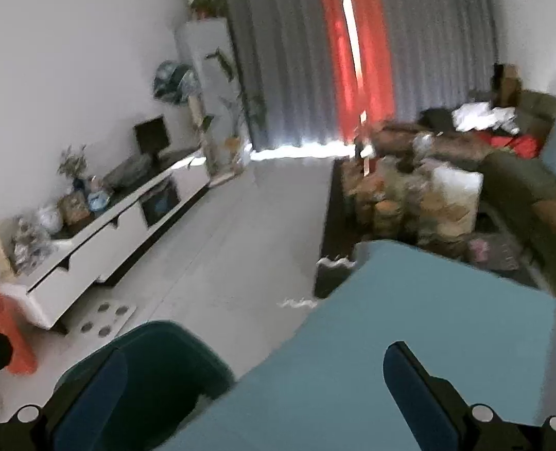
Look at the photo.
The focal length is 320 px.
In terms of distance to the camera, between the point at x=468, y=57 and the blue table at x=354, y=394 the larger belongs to the point at x=468, y=57.
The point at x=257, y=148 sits 3.75 metres from the camera.
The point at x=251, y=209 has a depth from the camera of 2.42 metres.
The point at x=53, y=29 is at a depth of 1.42 metres.
